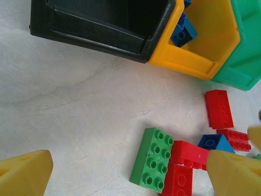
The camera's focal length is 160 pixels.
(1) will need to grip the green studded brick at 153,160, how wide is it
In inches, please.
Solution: approx. 1.4 in
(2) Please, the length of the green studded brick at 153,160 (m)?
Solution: approx. 0.061 m
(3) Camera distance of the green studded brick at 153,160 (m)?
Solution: approx. 0.170 m
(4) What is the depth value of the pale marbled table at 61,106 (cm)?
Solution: approx. 15.6 cm
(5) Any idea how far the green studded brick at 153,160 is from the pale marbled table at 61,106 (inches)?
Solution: approx. 4.3 in
